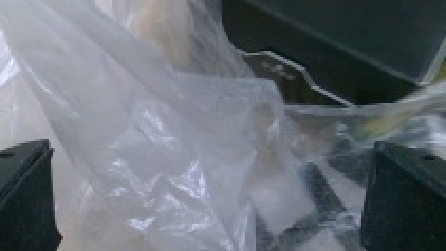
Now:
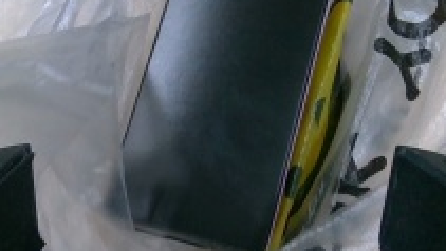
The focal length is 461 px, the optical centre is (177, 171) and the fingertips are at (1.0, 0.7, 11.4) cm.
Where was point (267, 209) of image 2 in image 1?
[440, 22]
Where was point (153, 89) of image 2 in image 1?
out of view
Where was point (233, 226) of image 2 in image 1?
[383, 33]
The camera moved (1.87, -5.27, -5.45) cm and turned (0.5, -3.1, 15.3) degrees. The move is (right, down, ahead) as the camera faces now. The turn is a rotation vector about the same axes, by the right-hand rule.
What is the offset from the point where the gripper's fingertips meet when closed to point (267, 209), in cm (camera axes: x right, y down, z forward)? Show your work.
Match in image 1: (440, 22)
Lens distortion: small
With the camera's turn undone = (440, 22) rotated by (-0.5, 3.1, -15.3) degrees = (423, -47)
Disparity in y = -47 - 209 = -256 px
Pixels from centre = -47 - 171 = -218 px
Depth = (focal length * move down - pixels from centre * move ahead) / disparity = (461 * (-5.27) - (-218) * (-5.45)) / (-256) = (-2429.47 - 1188.1) / (-256) = -3617.57 / (-256) = 14.1 cm
Right of the camera = (x - centre x) * depth / focal length = (267 - 177) * 14.1 / 461 = 2.8 cm
Down from the camera = (y - centre y) * depth / focal length = (209 - 171) * 14.1 / 461 = 1.2 cm
Offset = (right, down, depth) - fingertips = (2.8, 1.2, 14.1) - (1.0, 0.7, 11.4) = (1.8, 0.5, 2.7) cm
Would the fingertips close on that exact spot? no
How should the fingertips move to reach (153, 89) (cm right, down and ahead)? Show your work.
Match in image 1: out of view, so can't triangulate
Estimated depth: about 15.7 cm
Right of the camera = (x - centre x) * depth / focal length = (153 - 177) * 15.7 / 461 = -0.8 cm
Down from the camera = (y - centre y) * depth / focal length = (89 - 171) * 15.7 / 461 = -2.8 cm
Offset = (right, down, depth) - fingertips = (-0.8, -2.8, 15.7) - (1.0, 0.7, 11.4) = (-1.8, -3.5, 4.3) cm
Would the fingertips close on that exact spot? no
